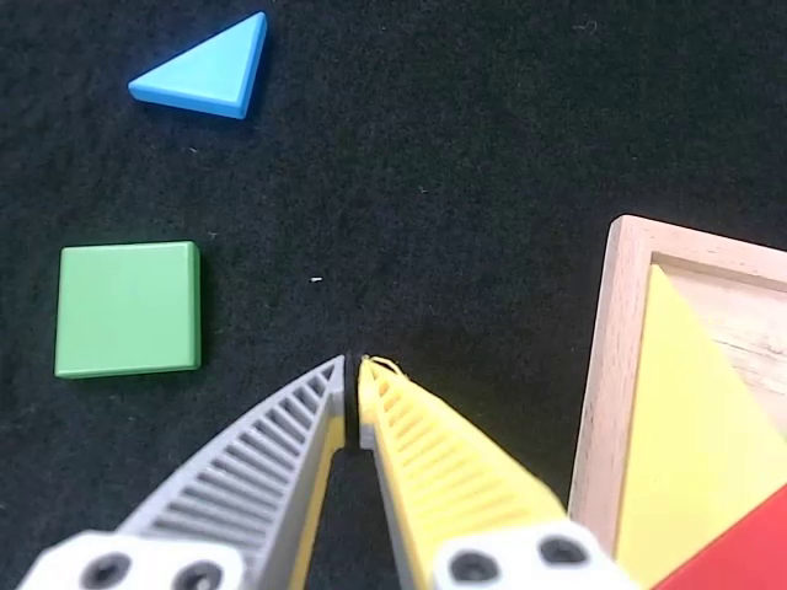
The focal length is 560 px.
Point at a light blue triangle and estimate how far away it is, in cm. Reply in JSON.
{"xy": [209, 73], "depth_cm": 17.1}
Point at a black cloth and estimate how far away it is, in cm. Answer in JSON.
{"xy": [492, 122], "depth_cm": 18.0}
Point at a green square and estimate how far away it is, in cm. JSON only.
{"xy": [129, 309], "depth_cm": 15.1}
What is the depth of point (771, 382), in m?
0.17
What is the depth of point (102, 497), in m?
0.15
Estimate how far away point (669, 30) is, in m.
0.19
